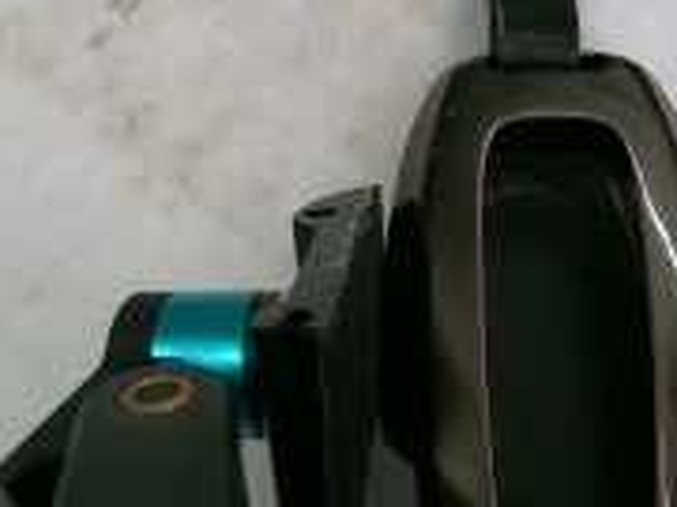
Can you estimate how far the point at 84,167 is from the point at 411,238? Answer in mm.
about 64 millimetres
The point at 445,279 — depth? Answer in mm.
about 92 millimetres
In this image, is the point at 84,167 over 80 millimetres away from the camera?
yes
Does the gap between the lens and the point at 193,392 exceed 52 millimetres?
yes
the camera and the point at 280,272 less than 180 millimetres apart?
yes
